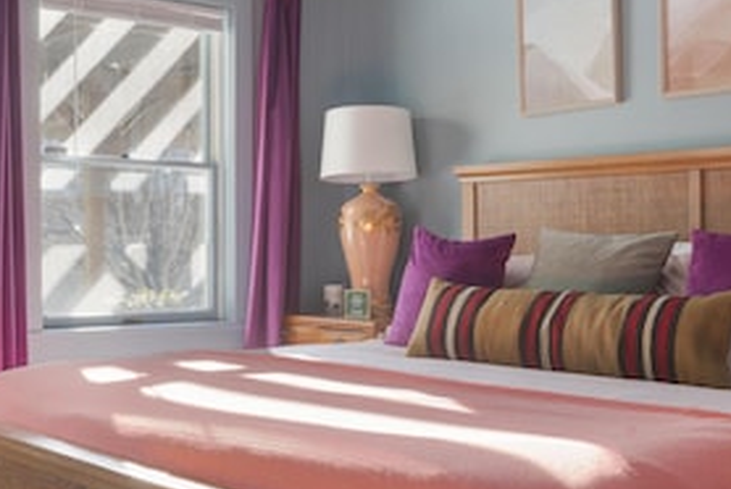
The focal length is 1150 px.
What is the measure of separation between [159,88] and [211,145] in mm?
326

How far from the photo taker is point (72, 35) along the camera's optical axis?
4.27 metres

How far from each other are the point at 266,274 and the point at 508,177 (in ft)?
3.54

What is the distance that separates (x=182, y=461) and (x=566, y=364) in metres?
1.18

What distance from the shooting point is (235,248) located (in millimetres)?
4697

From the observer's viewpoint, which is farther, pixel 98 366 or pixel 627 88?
pixel 627 88

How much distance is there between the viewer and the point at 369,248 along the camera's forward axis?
4.53m

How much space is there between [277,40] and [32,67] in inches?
41.7

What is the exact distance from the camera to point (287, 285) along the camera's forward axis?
4.74m

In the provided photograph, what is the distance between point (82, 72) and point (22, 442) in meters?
2.21

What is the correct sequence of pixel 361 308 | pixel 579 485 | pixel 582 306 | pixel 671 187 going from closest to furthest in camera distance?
1. pixel 579 485
2. pixel 582 306
3. pixel 671 187
4. pixel 361 308

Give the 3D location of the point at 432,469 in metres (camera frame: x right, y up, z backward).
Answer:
(0.10, -0.34, -1.73)

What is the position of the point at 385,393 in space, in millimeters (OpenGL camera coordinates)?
(43, -330, -2542)

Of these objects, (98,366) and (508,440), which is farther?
(98,366)

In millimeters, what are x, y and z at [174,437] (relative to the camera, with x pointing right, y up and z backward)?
(-365, -370, -2178)

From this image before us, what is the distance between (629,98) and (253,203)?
5.19 ft

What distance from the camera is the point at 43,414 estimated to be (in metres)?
2.60

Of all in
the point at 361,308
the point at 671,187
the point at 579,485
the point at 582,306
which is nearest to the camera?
the point at 579,485

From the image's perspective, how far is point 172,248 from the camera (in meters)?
4.58

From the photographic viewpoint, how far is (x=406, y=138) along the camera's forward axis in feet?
14.9

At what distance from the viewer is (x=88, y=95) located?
4.33 meters

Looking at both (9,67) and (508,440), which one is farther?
(9,67)

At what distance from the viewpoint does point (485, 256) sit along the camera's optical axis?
353 cm
